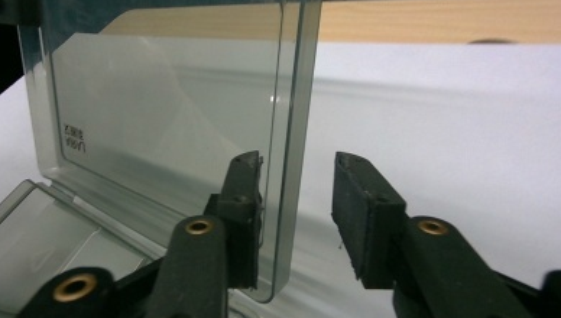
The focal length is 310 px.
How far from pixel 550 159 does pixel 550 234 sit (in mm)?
39

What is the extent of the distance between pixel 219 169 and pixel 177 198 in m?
0.034

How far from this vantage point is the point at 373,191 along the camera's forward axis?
7.4 cm

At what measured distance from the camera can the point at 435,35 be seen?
10.38 inches

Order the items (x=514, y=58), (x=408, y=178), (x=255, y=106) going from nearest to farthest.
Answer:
1. (x=255, y=106)
2. (x=408, y=178)
3. (x=514, y=58)

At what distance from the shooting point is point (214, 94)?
136 mm

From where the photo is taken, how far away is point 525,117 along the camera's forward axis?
17.1 centimetres

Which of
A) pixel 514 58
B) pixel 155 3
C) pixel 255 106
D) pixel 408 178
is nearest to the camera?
pixel 255 106

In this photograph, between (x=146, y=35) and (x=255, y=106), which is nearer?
(x=255, y=106)

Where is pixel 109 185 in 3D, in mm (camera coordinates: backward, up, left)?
(-179, -16, 100)

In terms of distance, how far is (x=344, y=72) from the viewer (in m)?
0.236

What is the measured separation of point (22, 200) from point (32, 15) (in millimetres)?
120

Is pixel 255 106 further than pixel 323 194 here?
No

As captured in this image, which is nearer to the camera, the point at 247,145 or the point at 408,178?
the point at 247,145

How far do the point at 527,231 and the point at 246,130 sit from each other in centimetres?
12.9

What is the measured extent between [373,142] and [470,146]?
5.0 cm

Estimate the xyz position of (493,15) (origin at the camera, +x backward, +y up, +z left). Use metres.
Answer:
(-0.258, 0.116, -0.171)

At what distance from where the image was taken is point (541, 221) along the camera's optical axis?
0.459 ft

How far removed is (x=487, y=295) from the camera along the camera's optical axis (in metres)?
0.050

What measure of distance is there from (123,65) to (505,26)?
0.275 metres

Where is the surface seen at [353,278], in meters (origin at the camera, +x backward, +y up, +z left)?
(-0.149, -0.056, -0.034)

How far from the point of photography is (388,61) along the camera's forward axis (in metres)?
0.228

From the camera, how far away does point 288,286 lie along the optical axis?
0.511 ft
